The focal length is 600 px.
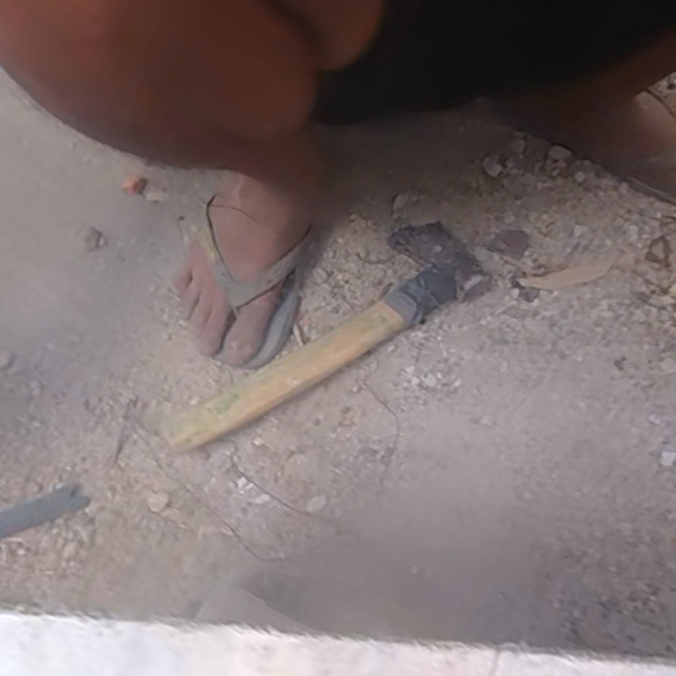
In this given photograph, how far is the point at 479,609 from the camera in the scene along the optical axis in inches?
18.74

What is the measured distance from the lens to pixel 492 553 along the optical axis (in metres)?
0.49

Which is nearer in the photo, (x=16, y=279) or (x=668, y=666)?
(x=668, y=666)

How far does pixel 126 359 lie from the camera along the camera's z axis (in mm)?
553

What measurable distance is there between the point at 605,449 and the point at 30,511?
1.631 feet

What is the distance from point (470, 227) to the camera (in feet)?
1.94

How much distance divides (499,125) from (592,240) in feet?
0.53

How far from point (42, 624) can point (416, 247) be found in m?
0.44

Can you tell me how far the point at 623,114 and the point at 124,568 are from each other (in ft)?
2.10

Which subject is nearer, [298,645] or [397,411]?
[298,645]

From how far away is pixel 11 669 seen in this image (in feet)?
0.70

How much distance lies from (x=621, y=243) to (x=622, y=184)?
69 millimetres

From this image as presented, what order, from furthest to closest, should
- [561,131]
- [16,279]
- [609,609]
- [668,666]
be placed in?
[561,131]
[16,279]
[609,609]
[668,666]

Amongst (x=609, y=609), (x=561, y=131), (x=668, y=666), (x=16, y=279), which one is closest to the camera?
(x=668, y=666)

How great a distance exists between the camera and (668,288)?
22.57 inches

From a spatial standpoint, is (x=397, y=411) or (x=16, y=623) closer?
(x=16, y=623)

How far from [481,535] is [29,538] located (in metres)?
0.38

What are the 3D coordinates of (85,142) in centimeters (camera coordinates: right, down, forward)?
(-26.4, -20.4, 62.8)

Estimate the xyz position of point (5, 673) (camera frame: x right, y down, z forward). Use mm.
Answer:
(-118, 120, 214)

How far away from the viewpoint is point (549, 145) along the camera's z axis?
628 millimetres

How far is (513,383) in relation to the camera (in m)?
0.53

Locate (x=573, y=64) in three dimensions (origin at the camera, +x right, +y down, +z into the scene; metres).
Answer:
(0.200, -0.231, 0.509)

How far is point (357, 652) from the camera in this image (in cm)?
20.5
